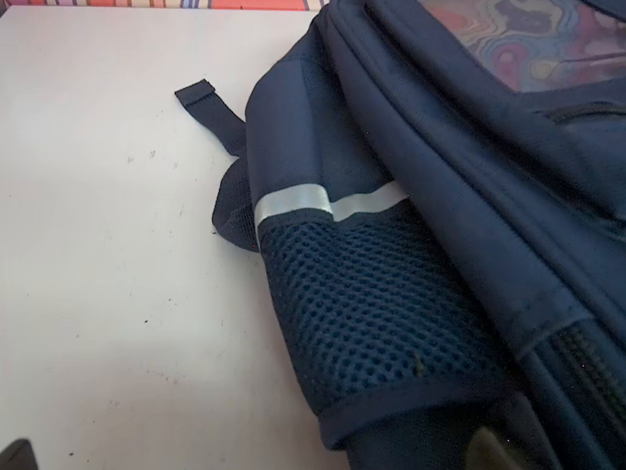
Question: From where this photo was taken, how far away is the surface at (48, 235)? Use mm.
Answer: 200 mm

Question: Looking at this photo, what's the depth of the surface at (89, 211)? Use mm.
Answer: 213 mm

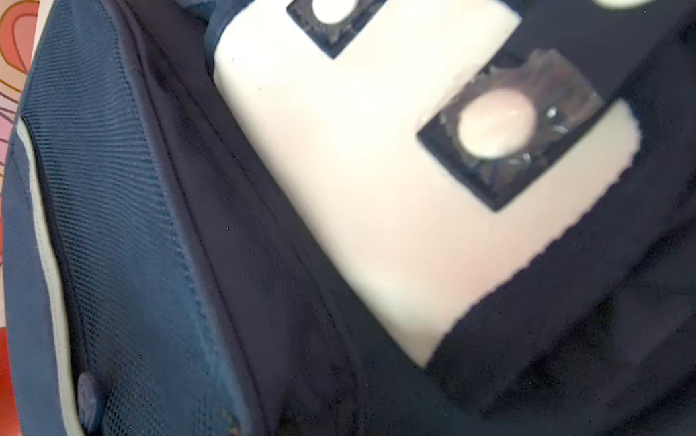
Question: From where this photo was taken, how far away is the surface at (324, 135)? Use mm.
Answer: 117 mm

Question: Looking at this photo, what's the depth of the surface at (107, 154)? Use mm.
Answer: 130 mm

